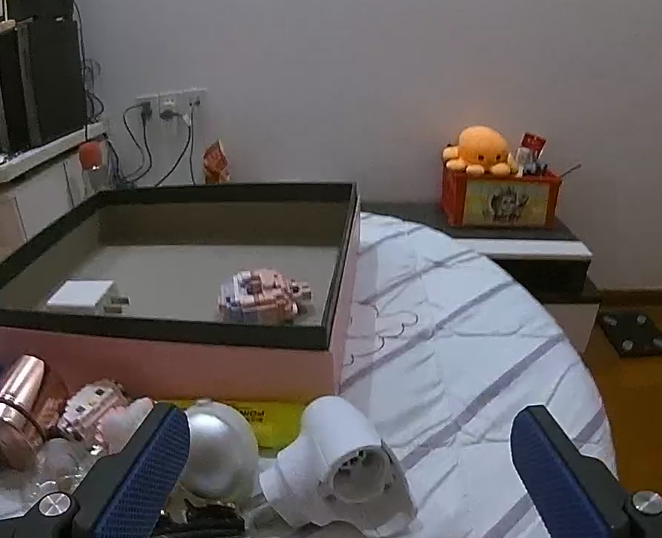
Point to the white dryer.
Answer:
(345, 467)

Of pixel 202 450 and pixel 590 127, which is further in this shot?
pixel 590 127

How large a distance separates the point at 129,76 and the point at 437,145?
0.999 metres

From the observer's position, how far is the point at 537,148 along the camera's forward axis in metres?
1.307

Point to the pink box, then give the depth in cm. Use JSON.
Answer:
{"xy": [149, 356], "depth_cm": 23.0}

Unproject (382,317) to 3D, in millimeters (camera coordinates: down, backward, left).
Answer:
(34, -318, -36)

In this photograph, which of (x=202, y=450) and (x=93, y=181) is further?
(x=93, y=181)

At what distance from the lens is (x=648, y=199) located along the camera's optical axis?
4.479 feet

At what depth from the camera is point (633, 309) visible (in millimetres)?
1492

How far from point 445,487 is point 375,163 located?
1274 millimetres

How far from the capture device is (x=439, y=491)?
0.610 feet

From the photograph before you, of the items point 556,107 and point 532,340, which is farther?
point 556,107

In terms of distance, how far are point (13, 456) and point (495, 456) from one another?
25.3 centimetres

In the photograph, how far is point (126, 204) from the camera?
43.7cm

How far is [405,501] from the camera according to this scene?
17.1 centimetres

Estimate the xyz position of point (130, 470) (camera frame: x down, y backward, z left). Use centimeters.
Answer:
(4.1, -8.1, 4.1)

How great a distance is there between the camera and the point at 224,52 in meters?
1.241

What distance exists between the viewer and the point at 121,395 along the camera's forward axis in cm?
22.7

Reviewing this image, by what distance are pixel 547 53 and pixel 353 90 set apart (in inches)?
24.29
